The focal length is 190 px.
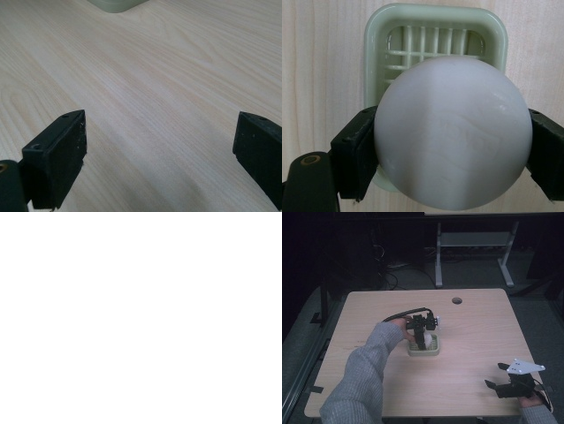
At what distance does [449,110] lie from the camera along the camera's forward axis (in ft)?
0.218

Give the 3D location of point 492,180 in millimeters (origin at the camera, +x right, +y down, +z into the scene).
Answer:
(26, 28, 70)

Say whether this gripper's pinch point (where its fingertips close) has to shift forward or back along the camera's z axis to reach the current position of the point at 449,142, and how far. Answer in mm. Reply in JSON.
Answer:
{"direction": "back", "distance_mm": 45}

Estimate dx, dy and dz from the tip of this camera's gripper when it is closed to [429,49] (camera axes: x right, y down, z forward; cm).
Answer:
(-1.0, -4.5, 1.4)

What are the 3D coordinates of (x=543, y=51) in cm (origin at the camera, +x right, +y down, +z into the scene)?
(9.0, -4.0, 13.8)

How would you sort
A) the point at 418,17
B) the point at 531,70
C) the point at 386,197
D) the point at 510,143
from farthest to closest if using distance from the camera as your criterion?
the point at 386,197 → the point at 531,70 → the point at 418,17 → the point at 510,143

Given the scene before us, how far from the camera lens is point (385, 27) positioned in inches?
4.58

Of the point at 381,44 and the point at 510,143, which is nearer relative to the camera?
the point at 510,143

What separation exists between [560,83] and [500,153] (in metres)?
0.113

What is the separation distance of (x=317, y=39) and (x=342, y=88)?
4.0 cm

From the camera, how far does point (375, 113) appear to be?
0.285ft

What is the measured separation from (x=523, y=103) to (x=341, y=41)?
134mm

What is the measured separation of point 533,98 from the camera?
146 mm

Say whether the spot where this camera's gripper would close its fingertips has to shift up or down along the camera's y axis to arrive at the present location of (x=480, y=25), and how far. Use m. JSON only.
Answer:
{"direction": "up", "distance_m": 0.054}

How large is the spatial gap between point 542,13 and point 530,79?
0.047 m

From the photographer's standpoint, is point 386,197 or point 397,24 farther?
point 386,197

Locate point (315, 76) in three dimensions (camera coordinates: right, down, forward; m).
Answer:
(-0.084, -0.023, 0.154)

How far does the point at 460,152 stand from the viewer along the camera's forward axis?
6.9 cm

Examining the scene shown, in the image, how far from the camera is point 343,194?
0.073m

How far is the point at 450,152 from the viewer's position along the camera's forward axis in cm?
6.9

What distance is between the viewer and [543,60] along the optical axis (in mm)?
139

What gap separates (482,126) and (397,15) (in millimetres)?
83

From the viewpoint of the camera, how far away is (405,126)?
0.232 feet

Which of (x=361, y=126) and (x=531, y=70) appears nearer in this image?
(x=361, y=126)

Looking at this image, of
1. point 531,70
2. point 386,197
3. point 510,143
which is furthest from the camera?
point 386,197

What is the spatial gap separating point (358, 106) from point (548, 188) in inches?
5.34

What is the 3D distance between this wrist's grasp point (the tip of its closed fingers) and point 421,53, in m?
0.048
